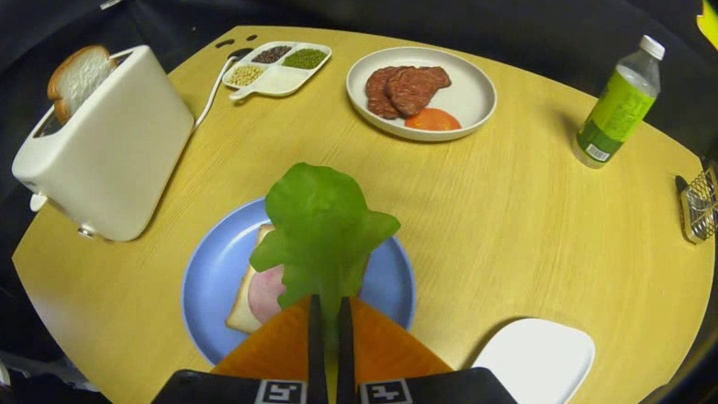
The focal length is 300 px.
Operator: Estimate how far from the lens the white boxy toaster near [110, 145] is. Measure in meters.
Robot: Its depth is about 0.212m.
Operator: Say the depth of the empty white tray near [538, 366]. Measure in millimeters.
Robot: About 195mm from the camera.
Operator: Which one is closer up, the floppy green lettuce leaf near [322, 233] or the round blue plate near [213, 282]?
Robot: The floppy green lettuce leaf, by the look of it.
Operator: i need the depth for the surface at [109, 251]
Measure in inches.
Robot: Its depth is about 10.9in.
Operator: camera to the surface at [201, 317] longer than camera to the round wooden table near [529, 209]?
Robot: No
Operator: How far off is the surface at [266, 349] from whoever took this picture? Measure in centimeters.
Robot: The camera is 9.4cm from the surface at [266, 349].
